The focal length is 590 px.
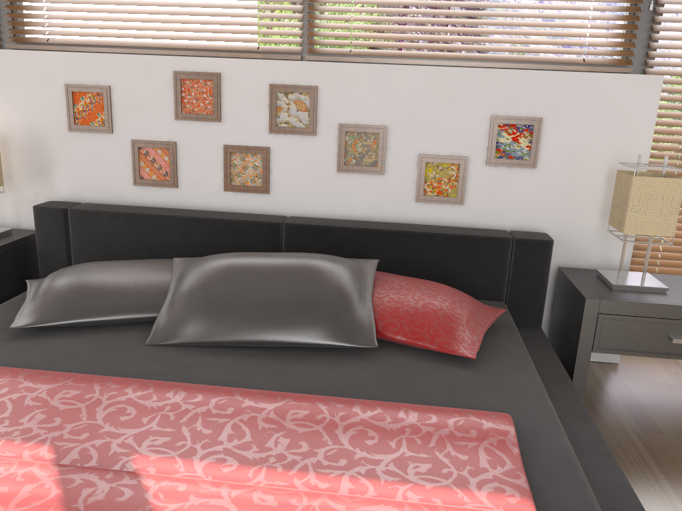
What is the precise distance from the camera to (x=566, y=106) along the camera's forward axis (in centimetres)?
233

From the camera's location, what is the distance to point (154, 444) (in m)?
1.27

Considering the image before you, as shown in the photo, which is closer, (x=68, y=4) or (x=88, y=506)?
(x=88, y=506)

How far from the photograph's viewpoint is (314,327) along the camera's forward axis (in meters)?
1.80

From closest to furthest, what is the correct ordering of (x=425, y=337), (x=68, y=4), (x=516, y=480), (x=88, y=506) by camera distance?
(x=88, y=506) < (x=516, y=480) < (x=425, y=337) < (x=68, y=4)

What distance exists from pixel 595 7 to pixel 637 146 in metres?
0.63

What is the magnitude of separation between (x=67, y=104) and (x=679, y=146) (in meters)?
2.67

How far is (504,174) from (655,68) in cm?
83

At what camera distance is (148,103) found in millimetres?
2516

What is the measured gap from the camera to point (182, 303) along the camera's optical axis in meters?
1.87

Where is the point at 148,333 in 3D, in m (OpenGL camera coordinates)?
(-0.62, -0.25, -1.90)

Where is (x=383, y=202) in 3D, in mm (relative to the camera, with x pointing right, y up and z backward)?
(180, 225, -2515)

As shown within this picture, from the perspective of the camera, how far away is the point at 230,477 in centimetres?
117

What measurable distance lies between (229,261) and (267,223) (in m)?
0.48

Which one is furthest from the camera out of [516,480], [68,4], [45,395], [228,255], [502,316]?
[68,4]

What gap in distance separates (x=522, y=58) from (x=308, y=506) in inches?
85.0

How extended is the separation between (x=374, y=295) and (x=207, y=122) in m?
1.11

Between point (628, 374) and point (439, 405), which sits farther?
point (628, 374)

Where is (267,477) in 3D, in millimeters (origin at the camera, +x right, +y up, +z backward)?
(-147, -443, -1179)

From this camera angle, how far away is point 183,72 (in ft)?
8.06

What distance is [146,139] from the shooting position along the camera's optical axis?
256cm

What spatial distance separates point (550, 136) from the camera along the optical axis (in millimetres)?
2369

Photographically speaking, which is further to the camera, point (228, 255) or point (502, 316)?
point (502, 316)
